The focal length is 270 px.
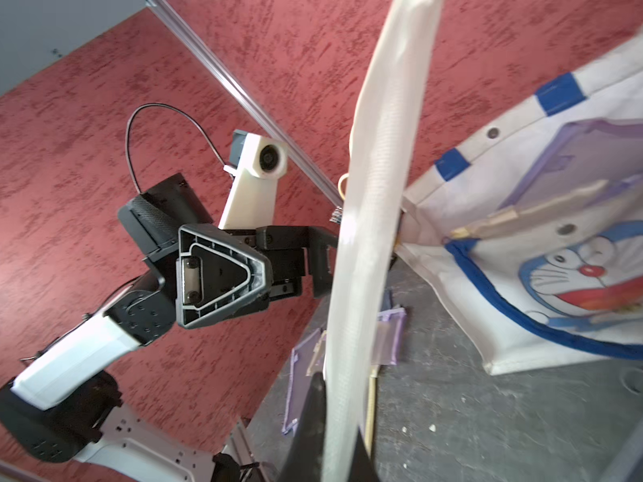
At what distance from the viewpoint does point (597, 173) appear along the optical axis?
0.209 m

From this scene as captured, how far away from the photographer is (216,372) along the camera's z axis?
2.604ft

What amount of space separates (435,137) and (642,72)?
371 mm

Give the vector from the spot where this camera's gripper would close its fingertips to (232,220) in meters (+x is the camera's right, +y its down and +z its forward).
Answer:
(-0.079, -0.066, 0.141)

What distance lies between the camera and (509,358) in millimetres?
376

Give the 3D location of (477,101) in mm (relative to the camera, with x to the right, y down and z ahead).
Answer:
(298, -248, 512)

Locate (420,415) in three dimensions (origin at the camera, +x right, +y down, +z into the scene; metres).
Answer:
(0.154, 0.253, 0.426)

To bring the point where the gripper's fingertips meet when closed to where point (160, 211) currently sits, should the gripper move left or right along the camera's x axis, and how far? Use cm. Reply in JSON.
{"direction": "left", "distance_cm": 15.1}

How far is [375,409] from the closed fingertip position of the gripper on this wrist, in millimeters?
468

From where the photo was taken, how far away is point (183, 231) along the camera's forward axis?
180 millimetres

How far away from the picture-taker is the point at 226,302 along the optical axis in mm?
170

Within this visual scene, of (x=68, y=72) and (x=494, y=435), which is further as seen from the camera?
(x=68, y=72)

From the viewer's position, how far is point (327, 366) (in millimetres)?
87

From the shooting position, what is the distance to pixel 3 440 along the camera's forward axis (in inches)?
23.40

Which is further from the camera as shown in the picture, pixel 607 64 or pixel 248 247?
pixel 607 64

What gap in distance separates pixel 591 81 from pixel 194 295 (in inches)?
17.18

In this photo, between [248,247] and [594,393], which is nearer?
[248,247]

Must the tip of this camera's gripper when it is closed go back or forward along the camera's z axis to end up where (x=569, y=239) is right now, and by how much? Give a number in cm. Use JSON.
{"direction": "forward", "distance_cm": 11.5}

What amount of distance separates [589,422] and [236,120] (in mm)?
980

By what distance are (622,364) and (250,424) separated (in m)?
0.774

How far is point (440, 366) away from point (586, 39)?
0.495 metres

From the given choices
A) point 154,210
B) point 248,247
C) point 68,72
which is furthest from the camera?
point 68,72

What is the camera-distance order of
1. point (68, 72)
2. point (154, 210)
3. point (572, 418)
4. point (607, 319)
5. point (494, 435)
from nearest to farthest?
point (154, 210), point (607, 319), point (572, 418), point (494, 435), point (68, 72)

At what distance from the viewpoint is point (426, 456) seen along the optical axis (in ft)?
1.258

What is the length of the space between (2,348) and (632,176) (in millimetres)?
1050

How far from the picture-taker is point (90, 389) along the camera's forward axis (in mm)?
383

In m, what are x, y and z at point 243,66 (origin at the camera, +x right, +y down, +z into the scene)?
(-0.230, -0.481, 0.792)
